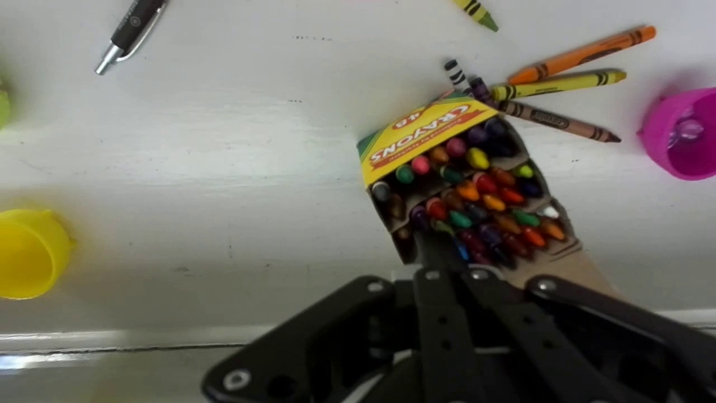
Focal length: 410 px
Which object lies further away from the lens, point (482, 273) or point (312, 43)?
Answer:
point (312, 43)
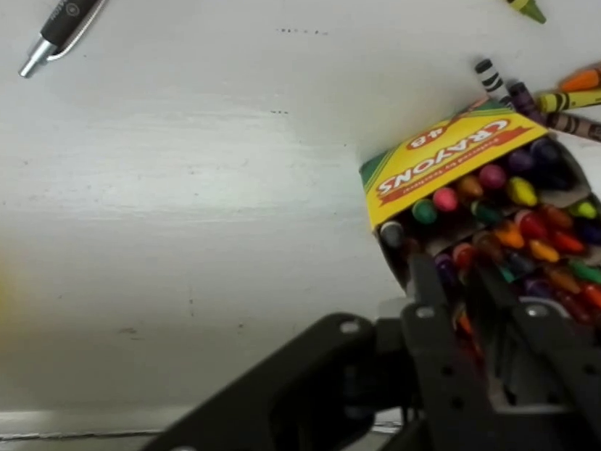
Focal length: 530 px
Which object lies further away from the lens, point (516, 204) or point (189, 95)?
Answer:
point (189, 95)
